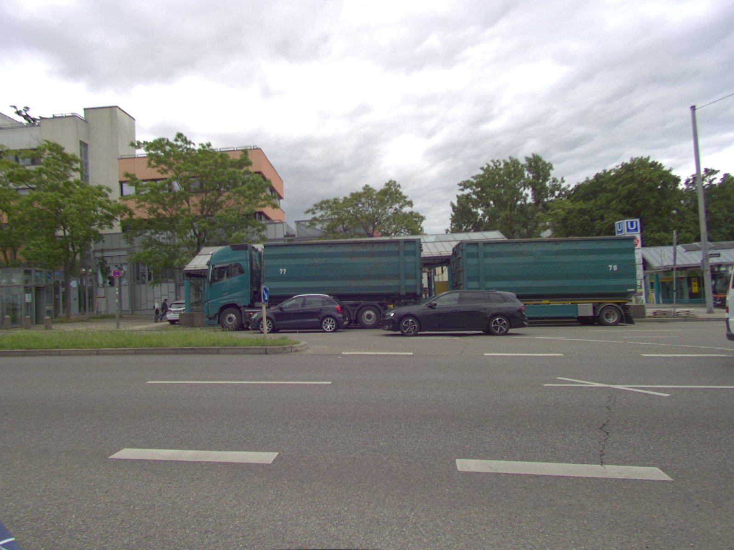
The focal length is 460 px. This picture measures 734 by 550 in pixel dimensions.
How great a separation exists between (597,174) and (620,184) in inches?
297

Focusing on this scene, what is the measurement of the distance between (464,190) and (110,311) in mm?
52623

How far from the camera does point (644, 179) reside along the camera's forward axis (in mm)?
52836

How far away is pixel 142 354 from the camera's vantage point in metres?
10.3

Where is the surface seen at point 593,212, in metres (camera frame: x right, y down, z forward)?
(26.66, -7.16, 56.41)

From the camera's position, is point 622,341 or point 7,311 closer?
point 622,341

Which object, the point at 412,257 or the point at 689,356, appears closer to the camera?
the point at 689,356

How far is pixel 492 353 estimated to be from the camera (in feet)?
32.0

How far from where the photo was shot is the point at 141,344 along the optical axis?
1078 cm

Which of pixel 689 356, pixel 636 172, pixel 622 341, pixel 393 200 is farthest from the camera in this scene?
pixel 636 172

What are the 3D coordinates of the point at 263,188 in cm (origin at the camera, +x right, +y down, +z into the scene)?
(-838, -681, 3629)

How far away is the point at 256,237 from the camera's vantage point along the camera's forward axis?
40.4 metres

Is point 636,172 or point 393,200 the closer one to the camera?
point 393,200

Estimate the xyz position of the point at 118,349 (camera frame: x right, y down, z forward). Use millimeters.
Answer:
(-5863, 1721, 10383)

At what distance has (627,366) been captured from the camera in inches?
312

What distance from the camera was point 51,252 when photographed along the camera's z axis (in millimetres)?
28289

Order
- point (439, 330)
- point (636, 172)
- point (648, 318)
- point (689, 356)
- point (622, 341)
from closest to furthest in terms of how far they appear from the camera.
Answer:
point (689, 356), point (622, 341), point (439, 330), point (648, 318), point (636, 172)

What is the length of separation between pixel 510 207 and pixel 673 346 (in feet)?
196

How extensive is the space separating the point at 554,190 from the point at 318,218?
4117 cm

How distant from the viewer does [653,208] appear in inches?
2073

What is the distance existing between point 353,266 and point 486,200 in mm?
55509

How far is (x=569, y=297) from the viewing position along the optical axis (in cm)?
2046

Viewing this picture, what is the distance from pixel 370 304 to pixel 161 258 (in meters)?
26.6
